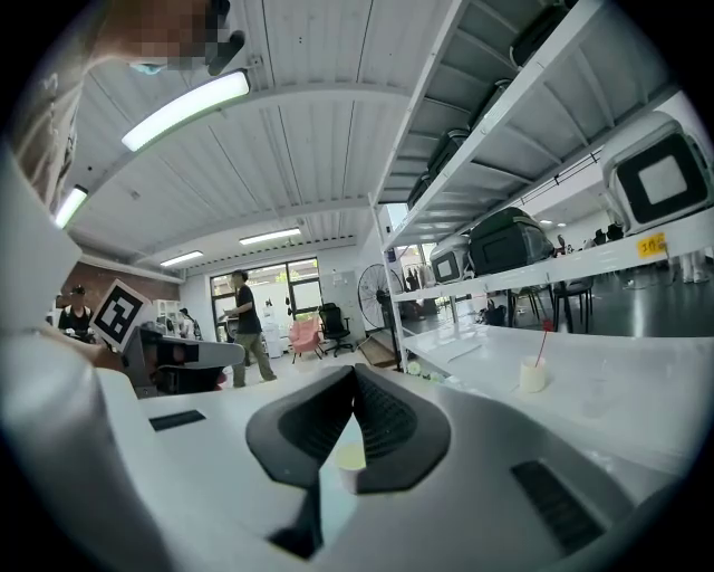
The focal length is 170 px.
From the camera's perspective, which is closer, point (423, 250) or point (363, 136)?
point (363, 136)

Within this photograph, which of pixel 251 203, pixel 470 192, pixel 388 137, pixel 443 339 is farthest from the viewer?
pixel 251 203

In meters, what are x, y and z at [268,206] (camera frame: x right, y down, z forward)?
(-1.569, -1.347, 2.624)

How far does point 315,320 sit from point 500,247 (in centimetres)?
383.9

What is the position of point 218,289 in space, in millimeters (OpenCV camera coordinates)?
(-3995, 211, 4033)

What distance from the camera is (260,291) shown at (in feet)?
13.781

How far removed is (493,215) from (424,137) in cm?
62.5

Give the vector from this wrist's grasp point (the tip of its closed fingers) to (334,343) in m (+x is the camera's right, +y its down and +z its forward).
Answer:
(-0.550, 1.409, 3.781)

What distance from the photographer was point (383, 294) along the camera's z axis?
2.072 m

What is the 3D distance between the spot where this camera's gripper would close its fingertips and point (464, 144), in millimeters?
680

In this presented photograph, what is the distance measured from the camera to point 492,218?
1.877ft

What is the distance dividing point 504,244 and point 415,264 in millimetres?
4604

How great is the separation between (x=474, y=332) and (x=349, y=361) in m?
2.370

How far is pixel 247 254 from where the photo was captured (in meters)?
4.312

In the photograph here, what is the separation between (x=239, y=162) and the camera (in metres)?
1.593

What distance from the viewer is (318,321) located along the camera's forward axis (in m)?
3.933

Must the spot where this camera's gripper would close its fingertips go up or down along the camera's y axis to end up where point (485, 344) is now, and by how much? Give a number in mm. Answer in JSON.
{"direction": "down", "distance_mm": 305}

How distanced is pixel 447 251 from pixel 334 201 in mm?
2632

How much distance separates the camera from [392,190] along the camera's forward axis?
129.4cm

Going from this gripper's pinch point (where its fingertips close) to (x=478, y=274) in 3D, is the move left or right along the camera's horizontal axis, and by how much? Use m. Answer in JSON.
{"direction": "right", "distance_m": 0.566}

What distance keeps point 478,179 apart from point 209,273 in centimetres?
597.8

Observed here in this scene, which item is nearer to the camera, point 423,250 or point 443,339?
point 443,339

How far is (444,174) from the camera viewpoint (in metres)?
0.535

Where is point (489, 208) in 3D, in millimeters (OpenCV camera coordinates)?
(861, -485, 884)

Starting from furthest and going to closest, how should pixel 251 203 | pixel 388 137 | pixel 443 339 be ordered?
pixel 251 203 > pixel 388 137 > pixel 443 339

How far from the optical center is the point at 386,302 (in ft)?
6.656

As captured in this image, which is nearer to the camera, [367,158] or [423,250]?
[367,158]
